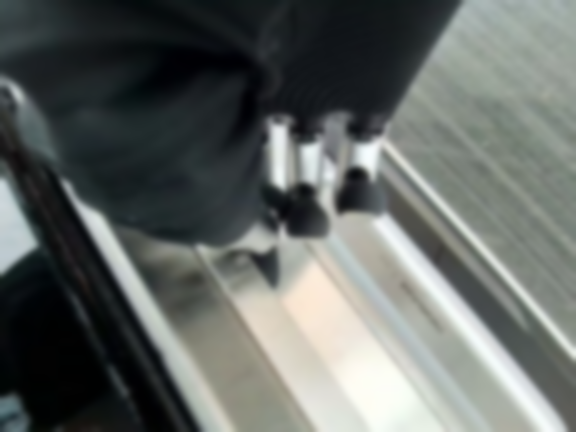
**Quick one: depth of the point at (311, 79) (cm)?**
Approx. 6 cm.

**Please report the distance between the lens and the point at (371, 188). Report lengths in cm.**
Approx. 13 cm.

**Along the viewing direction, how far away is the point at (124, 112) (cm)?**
Approx. 4 cm.

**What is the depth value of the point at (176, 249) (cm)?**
Approx. 10 cm.

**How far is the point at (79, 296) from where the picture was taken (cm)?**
Approx. 11 cm.

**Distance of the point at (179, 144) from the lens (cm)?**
Approx. 5 cm.

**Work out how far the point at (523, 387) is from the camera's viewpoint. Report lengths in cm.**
Approx. 11 cm.

